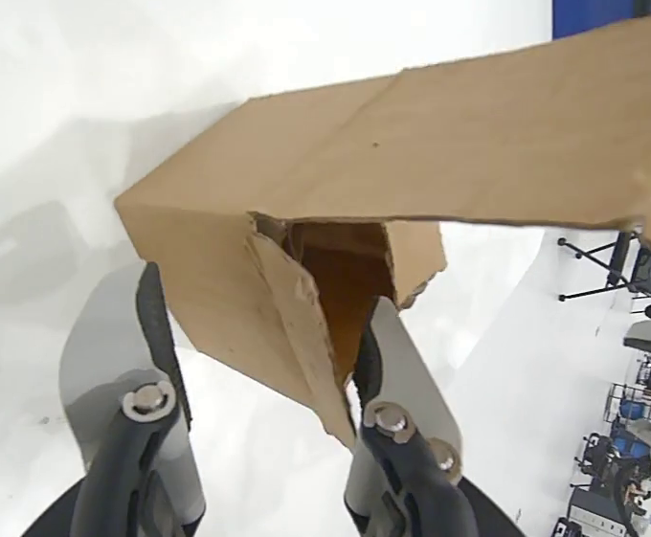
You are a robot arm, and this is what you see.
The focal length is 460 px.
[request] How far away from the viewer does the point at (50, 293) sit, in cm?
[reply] Around 15.0 cm.
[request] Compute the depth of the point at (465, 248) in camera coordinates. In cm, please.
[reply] Approximately 43.5 cm.
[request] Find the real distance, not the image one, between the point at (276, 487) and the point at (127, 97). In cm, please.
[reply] Roughly 22.3 cm.
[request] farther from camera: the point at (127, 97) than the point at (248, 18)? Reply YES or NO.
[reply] NO
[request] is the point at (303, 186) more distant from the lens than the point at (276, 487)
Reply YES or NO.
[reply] NO
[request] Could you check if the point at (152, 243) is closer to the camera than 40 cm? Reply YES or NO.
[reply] YES
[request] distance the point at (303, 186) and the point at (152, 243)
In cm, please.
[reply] Around 7.2 cm.
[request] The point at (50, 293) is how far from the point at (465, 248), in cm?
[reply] I get 36.3 cm.
